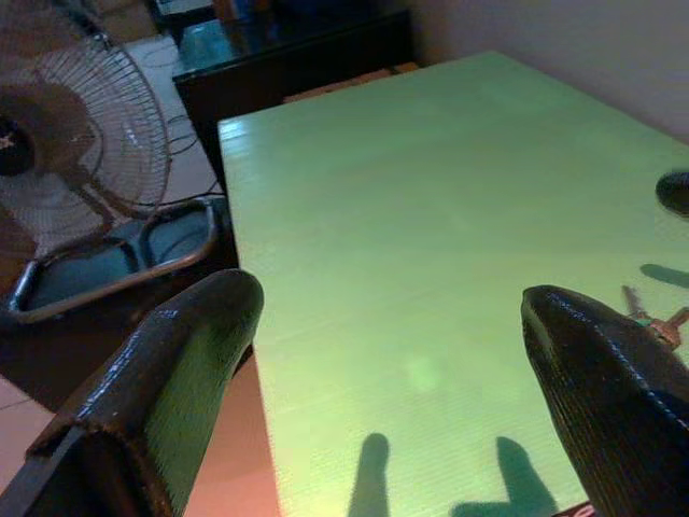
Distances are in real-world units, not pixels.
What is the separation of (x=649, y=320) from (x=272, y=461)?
0.26 metres

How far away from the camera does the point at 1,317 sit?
2.575ft

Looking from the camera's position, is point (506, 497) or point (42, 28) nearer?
point (506, 497)

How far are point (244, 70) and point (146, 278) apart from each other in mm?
455

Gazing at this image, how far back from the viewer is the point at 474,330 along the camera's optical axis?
1.003 ft

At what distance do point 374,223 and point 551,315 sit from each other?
12.98 inches

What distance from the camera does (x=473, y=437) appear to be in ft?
0.82

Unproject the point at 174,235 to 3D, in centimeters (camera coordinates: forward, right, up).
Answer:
(86.9, -34.6, 4.3)

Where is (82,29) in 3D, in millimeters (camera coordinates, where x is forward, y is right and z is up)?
(592, -362, 308)

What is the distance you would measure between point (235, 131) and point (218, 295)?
562 mm

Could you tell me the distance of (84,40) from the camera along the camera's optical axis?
59.9 centimetres

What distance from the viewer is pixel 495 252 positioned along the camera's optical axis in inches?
14.10

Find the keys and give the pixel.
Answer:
[645, 318]

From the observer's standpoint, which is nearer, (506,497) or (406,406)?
(506,497)

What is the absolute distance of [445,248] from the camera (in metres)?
0.37

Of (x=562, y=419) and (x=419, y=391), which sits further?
(x=419, y=391)

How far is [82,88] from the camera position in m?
0.64

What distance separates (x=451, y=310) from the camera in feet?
1.06
